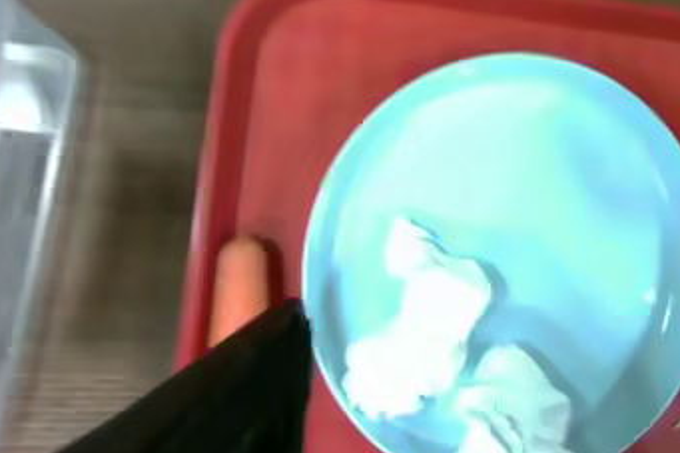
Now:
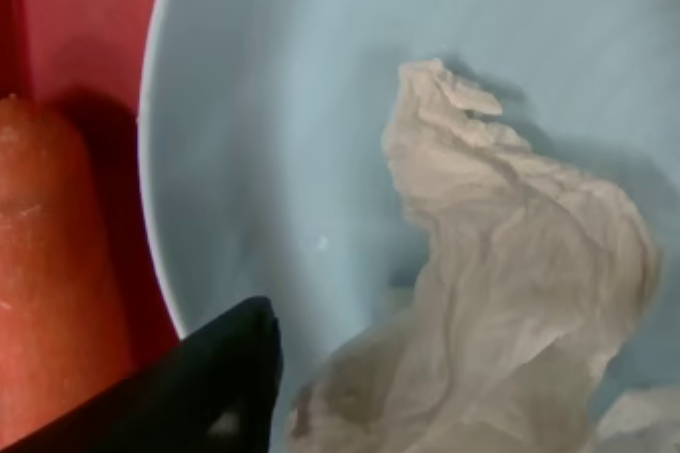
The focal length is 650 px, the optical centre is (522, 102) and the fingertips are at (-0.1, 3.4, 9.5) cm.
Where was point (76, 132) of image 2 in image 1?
[260, 252]
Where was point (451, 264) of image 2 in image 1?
[407, 289]
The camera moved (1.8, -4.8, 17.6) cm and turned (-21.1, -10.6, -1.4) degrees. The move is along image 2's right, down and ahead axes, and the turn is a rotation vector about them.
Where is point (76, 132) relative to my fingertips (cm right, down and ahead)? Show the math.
Match in image 1: (260, 252)
Lens distortion: small
Corrected for the turn = (260, 252) rotated by (21.1, 10.6, 1.4) degrees = (395, 3)
Shift in x = 395 - 76 = 319 px
Pixels from centre = 395 - 522 = -127 px
Depth = (focal length · move right - pixels from centre · move ahead) / shift = (650 · 1.8 - (-127) · 17.6) / 319 = (1170 - (-2235.2)) / 319 = 3405.2 / 319 = 10.7 cm
Right of the camera = (x - centre x) · depth / focal length = (76 - 522) · 10.7 / 650 = -7.3 cm
Down from the camera = (y - centre y) · depth / focal length = (132 - 102) · 10.7 / 650 = 0.5 cm
From the fingertips = (right, down, depth) - fingertips = (-7.3, 0.5, 10.7) - (-0.1, 3.4, 9.5) = (-7.2, -2.9, 1.2) cm
Between the fingers? no
